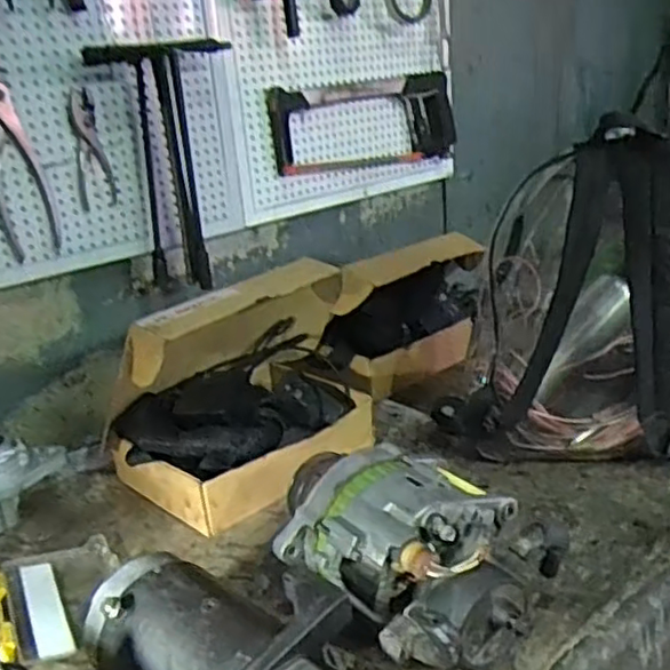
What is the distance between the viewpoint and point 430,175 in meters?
1.438

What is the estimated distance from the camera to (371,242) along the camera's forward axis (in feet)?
4.695

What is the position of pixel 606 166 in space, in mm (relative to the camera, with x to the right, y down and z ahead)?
(272, -169, 757)

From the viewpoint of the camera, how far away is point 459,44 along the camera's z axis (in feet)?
4.593

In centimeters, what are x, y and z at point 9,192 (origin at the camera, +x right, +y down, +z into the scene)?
(-39.1, -17.1, 91.0)

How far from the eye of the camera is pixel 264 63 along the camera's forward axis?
1.118 m

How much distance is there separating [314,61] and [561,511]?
75.5 cm

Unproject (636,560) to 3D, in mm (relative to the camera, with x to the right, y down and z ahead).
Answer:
(301, 226, 752)

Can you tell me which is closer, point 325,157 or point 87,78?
point 87,78

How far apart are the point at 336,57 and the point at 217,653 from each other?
0.952m

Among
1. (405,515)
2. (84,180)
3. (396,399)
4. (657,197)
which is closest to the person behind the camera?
(405,515)

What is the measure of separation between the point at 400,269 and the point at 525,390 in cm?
29.4

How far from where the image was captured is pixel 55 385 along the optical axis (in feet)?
3.465

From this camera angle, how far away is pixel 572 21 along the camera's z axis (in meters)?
1.638

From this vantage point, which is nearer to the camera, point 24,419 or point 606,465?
point 606,465

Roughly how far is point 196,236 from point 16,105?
0.855 feet

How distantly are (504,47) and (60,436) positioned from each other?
1.103m

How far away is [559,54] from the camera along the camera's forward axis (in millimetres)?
1620

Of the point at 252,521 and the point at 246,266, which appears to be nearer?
the point at 252,521

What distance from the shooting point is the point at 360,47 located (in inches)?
48.53

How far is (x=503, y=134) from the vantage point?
1.587 metres

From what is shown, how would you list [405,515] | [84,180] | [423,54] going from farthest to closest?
[423,54] > [84,180] > [405,515]

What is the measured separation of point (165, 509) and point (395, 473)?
0.333 meters
